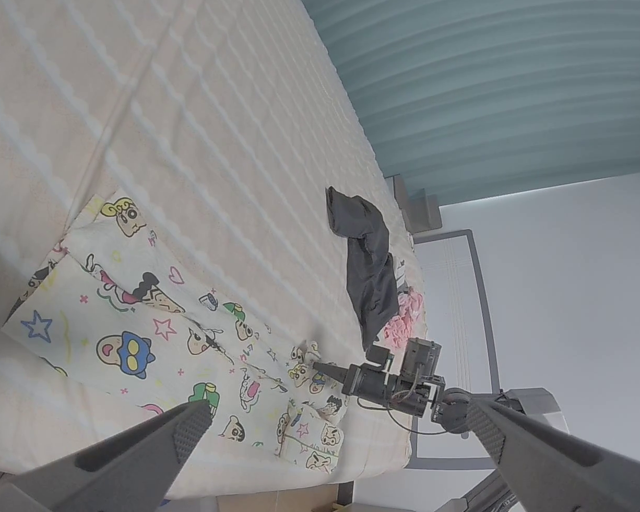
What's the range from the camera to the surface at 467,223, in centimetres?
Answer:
Roughly 183.3 cm
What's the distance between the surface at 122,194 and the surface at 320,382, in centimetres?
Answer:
Roughly 41.5 cm
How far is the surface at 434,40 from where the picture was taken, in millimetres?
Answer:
Roughly 1095 mm
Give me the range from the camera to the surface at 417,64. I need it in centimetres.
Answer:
Roughly 122.4 cm
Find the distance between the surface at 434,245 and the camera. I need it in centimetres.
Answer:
Roughly 184.6 cm
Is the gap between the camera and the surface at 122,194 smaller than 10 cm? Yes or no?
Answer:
No
